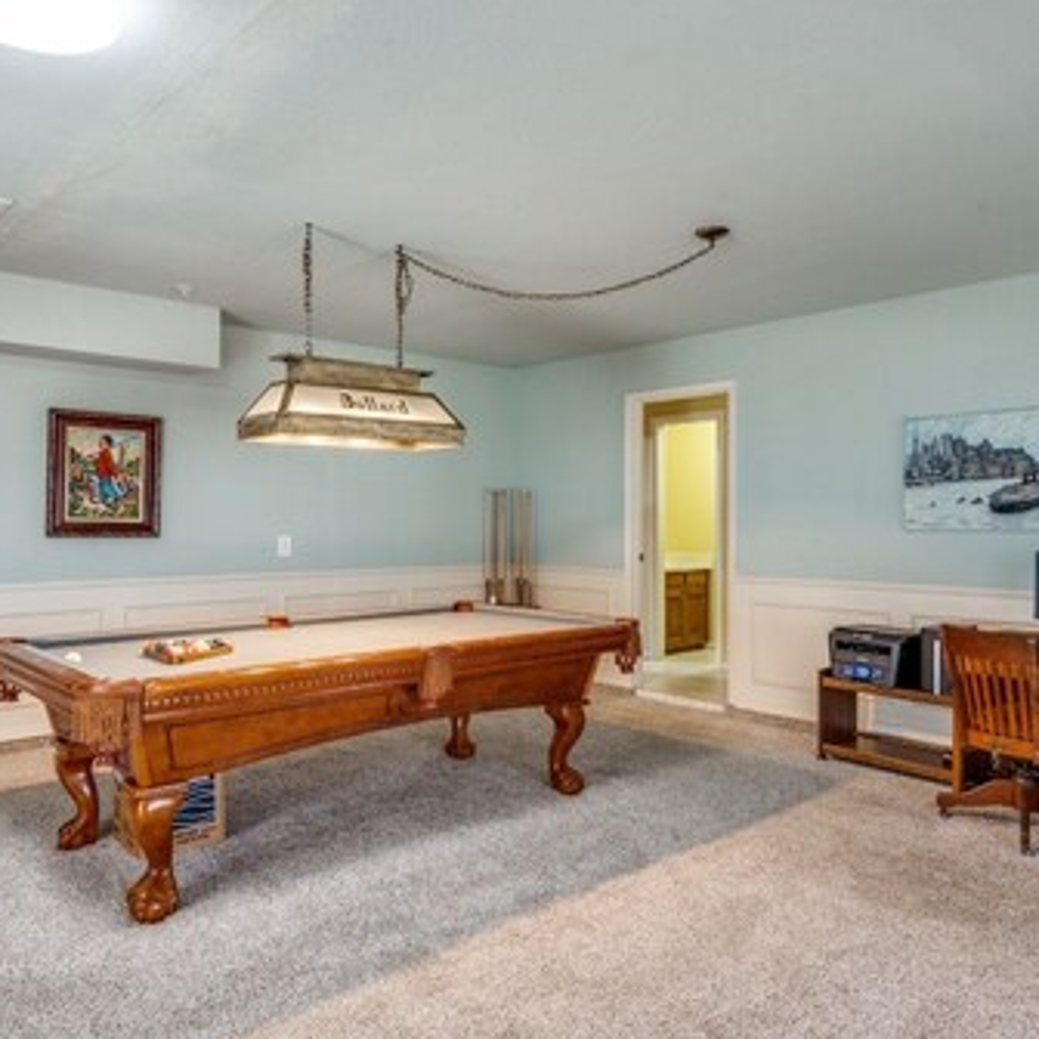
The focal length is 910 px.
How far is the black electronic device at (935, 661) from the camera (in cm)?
431.6
